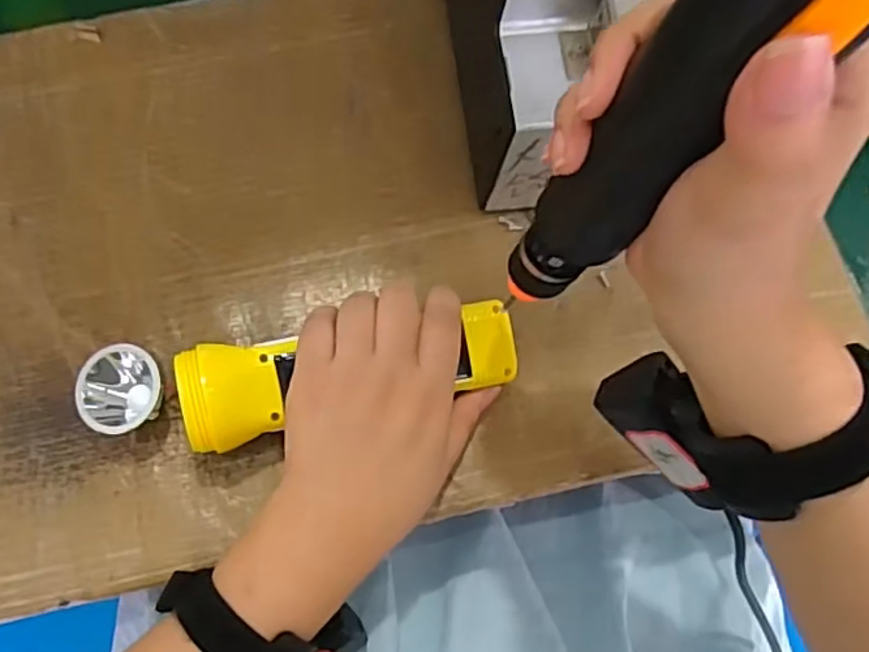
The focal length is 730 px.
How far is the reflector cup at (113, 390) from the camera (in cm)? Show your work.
Endpoints: (118, 344), (118, 436)
True size: about 4.7 cm
Apparent size = 436 - 344 = 92 px
Distance = focal length * true size / apparent size = 730 * 4.7 / 92 = 37.3 cm
